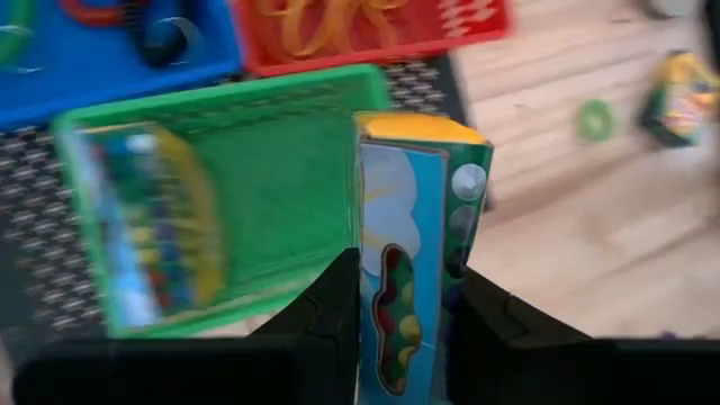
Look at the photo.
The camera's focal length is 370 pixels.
Judging by eye, the spot at (549,309) is 44.7 centimetres from the camera.
The Euclidean distance from the spot at (599,82) to the spot at (549,309) measures 29.2 centimetres.
Of the spot at (51,90) and the spot at (477,101), the one farther from the camera is the spot at (477,101).
The distance separating the spot at (51,90) and the spot at (477,101) is roughly 37.9 centimetres.
Measured in 3D, the distance from the spot at (637,29) to the spot at (549,17) is 13.3 centimetres.
The image puts the spot at (674,167) at a depth of 48.7 centimetres.
In camera coordinates, the spot at (549,17) has a depth of 43.8 centimetres.
In camera coordinates, the spot at (637,29) has a depth of 46.7 centimetres.
